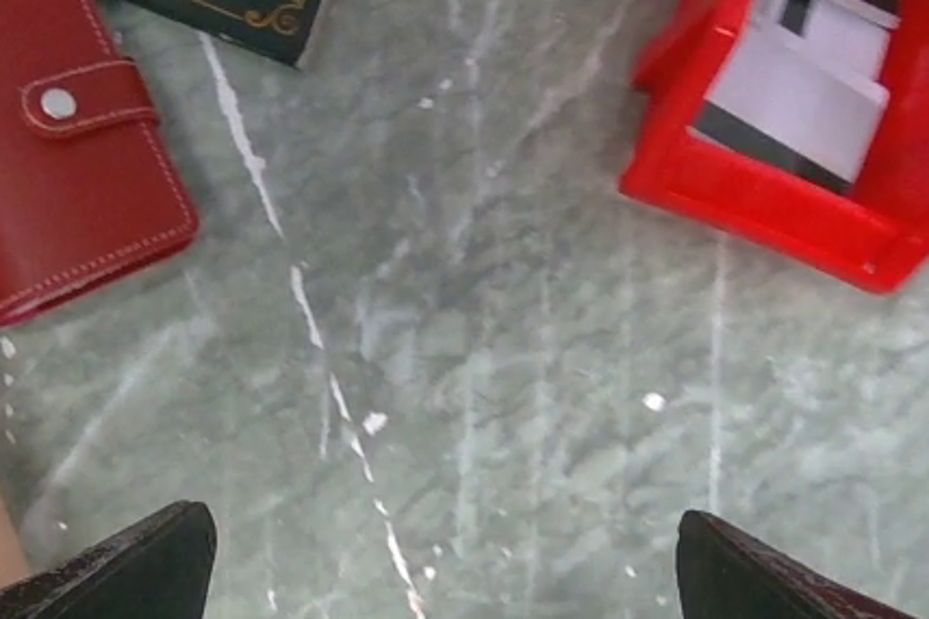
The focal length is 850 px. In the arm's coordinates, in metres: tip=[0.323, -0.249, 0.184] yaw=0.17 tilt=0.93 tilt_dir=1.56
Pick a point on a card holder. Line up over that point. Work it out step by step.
Card holder: at (24, 129)
Spot straight below the gripper: (352, 484)
Gap right in the image ≈ -0.108 m
Gap up in the image ≈ 0.115 m
Image right, in the arm's axes = (cos(yaw), sin(yaw)) = (cos(0.17), sin(0.17)) = (0.986, 0.169)
Image up, in the arm's axes = (-sin(yaw), cos(yaw)) = (-0.169, 0.986)
Move = gap right · image right + gap up · image up = -0.108 · (0.986, 0.169) + 0.115 · (-0.169, 0.986) = (-0.126, 0.095) m
Target = tip + move = (0.323, -0.249) + (-0.126, 0.095) = (0.197, -0.154) m
Distance to move = √((-0.126)² + 0.095²) = 0.158 m
Already lined up (within 0.02 m)? 0.158 ≥ 0.02, so no
